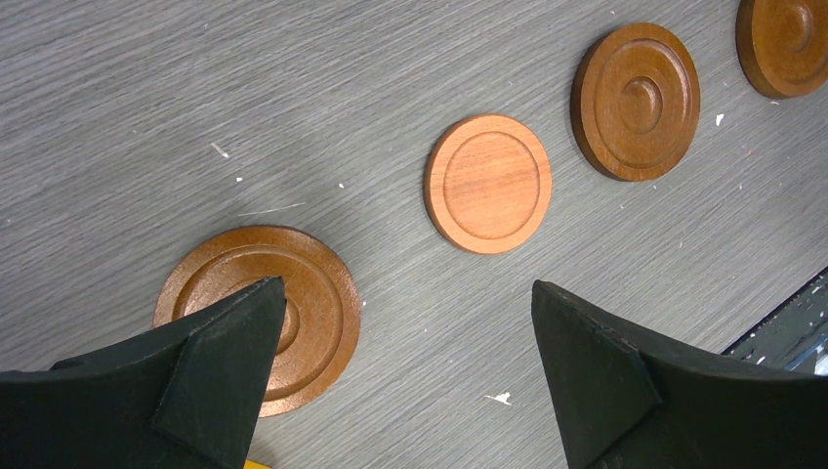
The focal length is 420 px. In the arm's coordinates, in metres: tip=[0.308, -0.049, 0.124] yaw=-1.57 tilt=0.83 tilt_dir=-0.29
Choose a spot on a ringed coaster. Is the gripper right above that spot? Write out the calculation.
Ringed coaster: pixel (251, 253)
Spot straight below the gripper: (353, 251)
Gap right in the picture: about -0.058 m
Gap up in the picture: about 0.002 m
Picture right, in the arm's axes = (cos(yaw), sin(yaw)) = (cos(-1.57), sin(-1.57)) = (0.001, -1.000)
Picture up, in the arm's axes = (-sin(yaw), cos(yaw)) = (1.000, 0.001)
Move = gap right * picture right + gap up * picture up = -0.058 * (0.001, -1.000) + 0.002 * (1.000, 0.001) = (0.002, 0.058) m
Goal = tip + move = (0.308, -0.049) + (0.002, 0.058) = (0.310, 0.009) m
Length of the move = sqrt(0.002^2 + 0.058^2) = 0.058 m
Lined up (within 0.02 m)? 0.058 >= 0.02, so no
